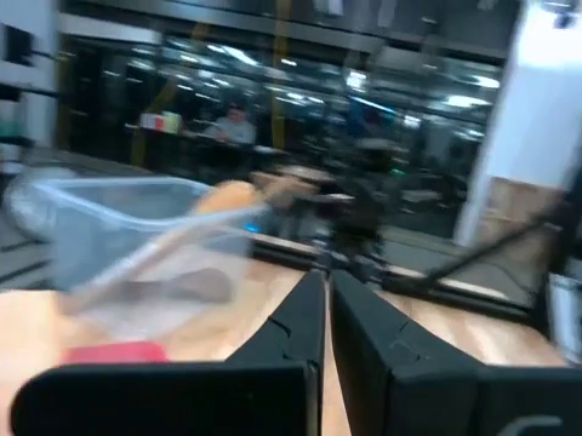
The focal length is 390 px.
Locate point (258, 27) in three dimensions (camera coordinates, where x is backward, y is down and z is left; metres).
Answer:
(-4.679, -2.271, 0.382)

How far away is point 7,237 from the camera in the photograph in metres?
2.752

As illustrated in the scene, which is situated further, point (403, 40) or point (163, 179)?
point (403, 40)

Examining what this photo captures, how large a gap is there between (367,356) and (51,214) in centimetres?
46.5

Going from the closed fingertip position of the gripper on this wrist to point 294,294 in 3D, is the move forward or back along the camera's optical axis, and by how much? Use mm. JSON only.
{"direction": "back", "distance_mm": 21}

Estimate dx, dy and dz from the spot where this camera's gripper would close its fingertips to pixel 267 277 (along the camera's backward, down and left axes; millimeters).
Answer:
(-610, 90, 54)

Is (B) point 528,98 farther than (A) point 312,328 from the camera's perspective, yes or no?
Yes

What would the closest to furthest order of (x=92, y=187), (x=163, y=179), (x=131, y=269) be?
1. (x=131, y=269)
2. (x=92, y=187)
3. (x=163, y=179)

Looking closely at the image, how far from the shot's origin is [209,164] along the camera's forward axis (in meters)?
4.963

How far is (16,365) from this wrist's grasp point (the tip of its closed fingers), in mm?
271

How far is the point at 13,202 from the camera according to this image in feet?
8.441

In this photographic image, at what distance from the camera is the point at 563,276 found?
69.7cm

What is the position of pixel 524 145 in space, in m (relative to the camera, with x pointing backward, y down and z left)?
(-4.608, -0.856, -2.769)

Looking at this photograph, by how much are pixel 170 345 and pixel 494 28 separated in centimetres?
529.4

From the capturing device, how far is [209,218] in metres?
0.470

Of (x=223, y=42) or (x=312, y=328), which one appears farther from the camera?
(x=223, y=42)

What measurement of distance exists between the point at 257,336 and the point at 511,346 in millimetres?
689

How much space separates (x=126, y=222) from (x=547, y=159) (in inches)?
208.77

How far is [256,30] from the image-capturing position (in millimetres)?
4689

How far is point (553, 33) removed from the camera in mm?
4373

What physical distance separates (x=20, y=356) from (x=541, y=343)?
0.743m

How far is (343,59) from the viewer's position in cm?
466.0

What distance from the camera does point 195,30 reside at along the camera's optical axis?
4.758 m

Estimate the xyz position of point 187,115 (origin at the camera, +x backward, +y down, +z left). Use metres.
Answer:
(-4.932, -1.281, 1.296)

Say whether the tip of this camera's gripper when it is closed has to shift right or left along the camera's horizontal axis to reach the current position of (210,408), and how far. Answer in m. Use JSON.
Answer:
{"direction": "left", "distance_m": 0.019}

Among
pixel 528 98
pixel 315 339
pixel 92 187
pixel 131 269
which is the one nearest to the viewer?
pixel 315 339

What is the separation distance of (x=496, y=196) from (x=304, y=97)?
8.758ft
